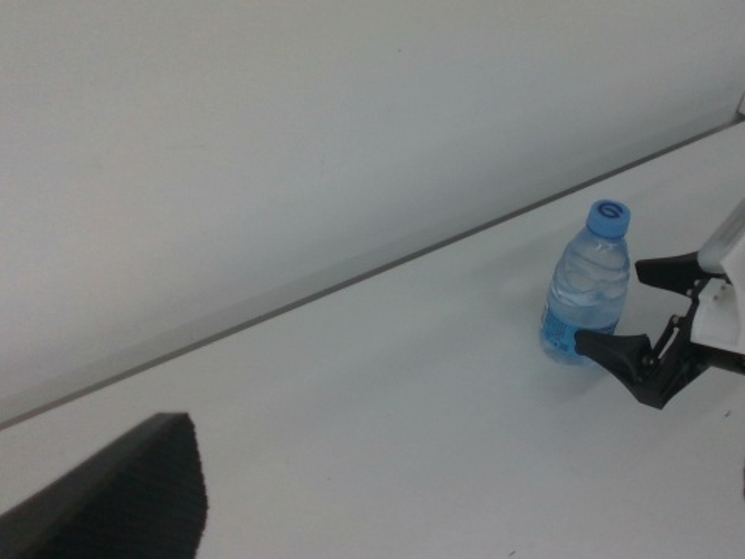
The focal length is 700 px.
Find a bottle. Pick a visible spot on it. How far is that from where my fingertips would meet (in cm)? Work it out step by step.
Where the fingertips would meet: pixel (474, 452), depth ~ 11.9 cm
Bottle: pixel (589, 288), depth ~ 57.1 cm
Ahead = object depth - fingertip depth = 57.1 - 11.9 = 45.2 cm
Right of the fingertips ~ 10.8 cm
Down from the fingertips ~ -2.5 cm
Total distance = sqrt(ahead**2 + right**2 + down**2) = sqrt(45.2**2 + 10.8**2 + (-2.5)**2) = 46.5 cm
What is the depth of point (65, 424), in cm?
56.6
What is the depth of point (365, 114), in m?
0.64
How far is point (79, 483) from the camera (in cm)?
9.1
